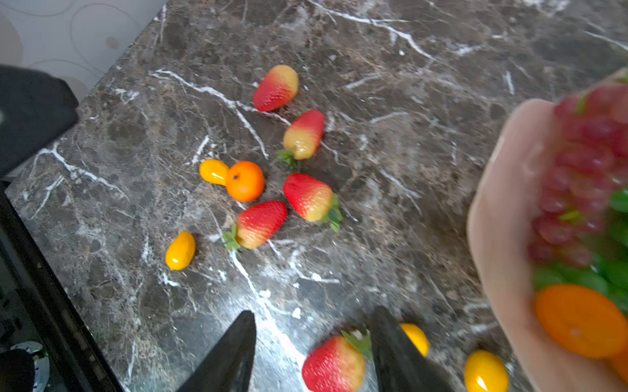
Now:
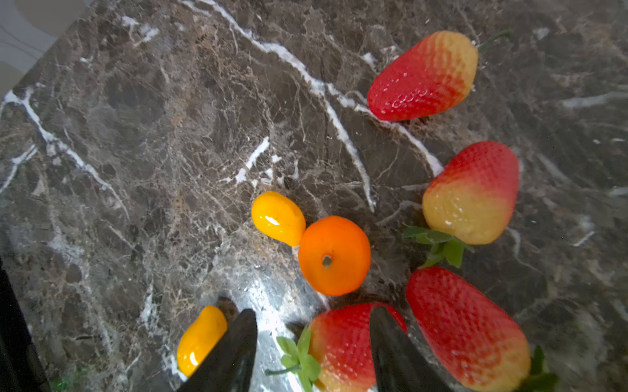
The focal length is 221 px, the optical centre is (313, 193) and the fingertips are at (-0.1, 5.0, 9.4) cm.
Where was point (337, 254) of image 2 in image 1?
[240, 174]
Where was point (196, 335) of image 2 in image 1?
[175, 247]
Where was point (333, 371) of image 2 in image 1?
[245, 227]
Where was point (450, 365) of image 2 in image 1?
[299, 212]
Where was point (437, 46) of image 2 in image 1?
[273, 72]
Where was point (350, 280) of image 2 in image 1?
[252, 190]
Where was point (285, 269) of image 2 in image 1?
[225, 202]
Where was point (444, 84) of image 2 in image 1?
[280, 88]
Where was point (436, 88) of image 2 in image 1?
[278, 90]
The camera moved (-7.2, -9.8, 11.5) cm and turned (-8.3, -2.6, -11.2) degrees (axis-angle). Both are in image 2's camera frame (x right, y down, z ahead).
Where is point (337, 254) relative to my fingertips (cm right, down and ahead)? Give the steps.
Match in image 1: (240, 174)
Lens distortion: small
Without the rotation = (240, 174) rotated by (8.3, 2.6, 11.2) degrees = (257, 129)
Shift in y = 129 - 254 = -125 px
Pixels from centre = 129 - 193 = -64 px
Depth = (focal length * move down - pixels from centre * move ahead) / shift = (221 * (-9.8) - (-64) * 11.5) / (-125) = (-2165.8 - (-736)) / (-125) = -1429.8 / (-125) = 11.4 cm
Right of the camera ~ 1.2 cm
Down from the camera ~ 3.0 cm
From the fingertips = (right, down, depth) - fingertips = (1.2, 3.0, 11.4) - (-0.1, 5.0, 9.4) = (1.3, -2.0, 2.0) cm
Would closing now pinch that exact spot? no
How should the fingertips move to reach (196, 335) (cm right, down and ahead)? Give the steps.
Match in image 1: (175, 247)
Lens distortion: small
Without the rotation = (175, 247) rotated by (8.3, 2.6, 11.2) degrees = (186, 188)
Shift in y = 188 - 335 = -147 px
Pixels from centre = 188 - 193 = -5 px
Depth = (focal length * move down - pixels from centre * move ahead) / shift = (221 * (-9.8) - (-5) * 11.5) / (-147) = (-2165.8 - (-57.5)) / (-147) = -2108.3 / (-147) = 14.3 cm
Right of the camera ~ -7.6 cm
Down from the camera ~ 8.6 cm
From the fingertips = (right, down, depth) - fingertips = (-7.6, 8.6, 14.3) - (-0.1, 5.0, 9.4) = (-7.5, 3.6, 4.9) cm
Would closing now pinch that exact spot? no
